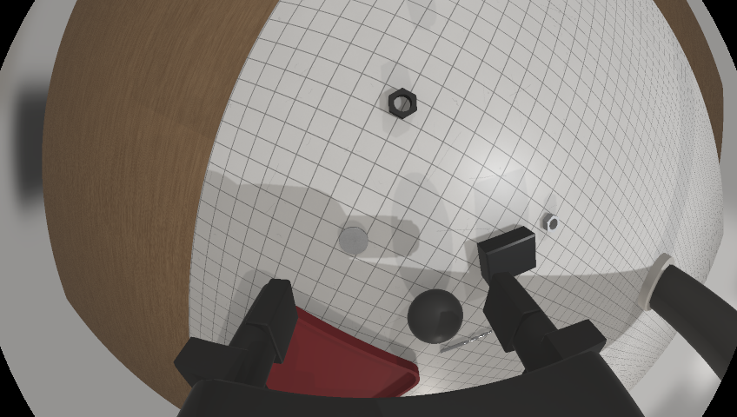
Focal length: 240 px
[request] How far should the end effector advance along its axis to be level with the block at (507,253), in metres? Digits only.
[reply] 0.04
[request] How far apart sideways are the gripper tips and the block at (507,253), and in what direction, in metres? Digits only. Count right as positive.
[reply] +0.08
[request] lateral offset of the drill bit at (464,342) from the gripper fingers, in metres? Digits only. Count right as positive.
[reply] +0.07
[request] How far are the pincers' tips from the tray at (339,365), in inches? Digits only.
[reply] 6
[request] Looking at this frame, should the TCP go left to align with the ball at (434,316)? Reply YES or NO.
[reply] NO
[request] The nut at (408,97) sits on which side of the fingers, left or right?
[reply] right
